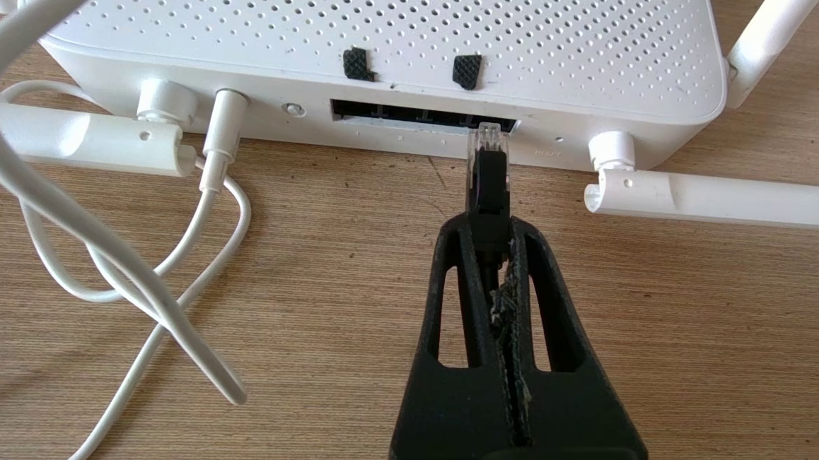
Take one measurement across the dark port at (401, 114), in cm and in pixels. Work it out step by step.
True size ≈ 6.1 cm
Opposite edges: (332, 109), (515, 123)
Size in pixels = sqrt((515 - 332)^2 + (123 - 109)^2) = 184 px
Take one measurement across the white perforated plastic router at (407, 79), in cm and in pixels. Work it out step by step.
True size ≈ 21.2 cm
Opposite edges: (75, 79), (725, 79)
Size in pixels = 725 - 75 = 650 px
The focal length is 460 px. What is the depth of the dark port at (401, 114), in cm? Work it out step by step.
Distance from the camera = focal length * true size / size in pixels = 460 * 6.1 / 184 = 15.2 cm
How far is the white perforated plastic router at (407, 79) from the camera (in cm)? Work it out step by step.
Distance from the camera = focal length * true size / size in pixels = 460 * 21.2 / 650 = 15.0 cm
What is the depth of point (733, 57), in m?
0.17
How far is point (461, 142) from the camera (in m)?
0.16
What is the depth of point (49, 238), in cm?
13.8
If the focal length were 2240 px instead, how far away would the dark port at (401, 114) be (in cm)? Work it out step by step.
Distance from the camera = focal length * true size / size in pixels = 2240 * 6.1 / 184 = 74.3 cm
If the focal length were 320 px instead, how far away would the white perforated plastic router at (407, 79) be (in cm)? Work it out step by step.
Distance from the camera = focal length * true size / size in pixels = 320 * 21.2 / 650 = 10.4 cm
